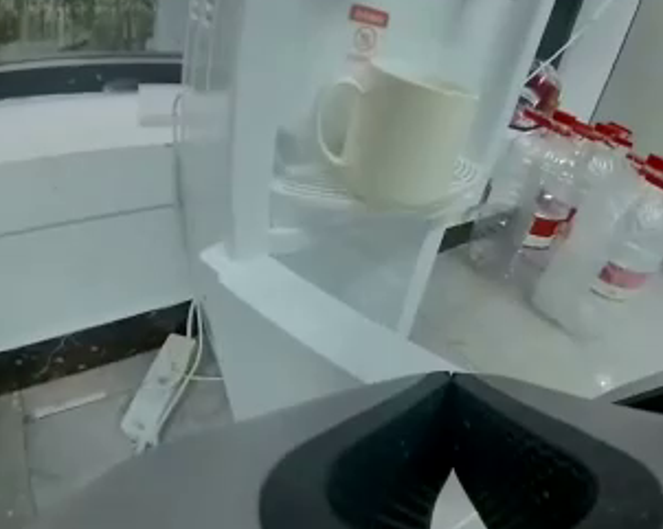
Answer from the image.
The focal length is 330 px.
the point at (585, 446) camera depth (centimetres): 5.4
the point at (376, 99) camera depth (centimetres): 19.0
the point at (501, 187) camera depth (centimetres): 87.2
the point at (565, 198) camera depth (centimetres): 74.5
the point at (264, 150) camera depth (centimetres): 21.3
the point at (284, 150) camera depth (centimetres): 24.6
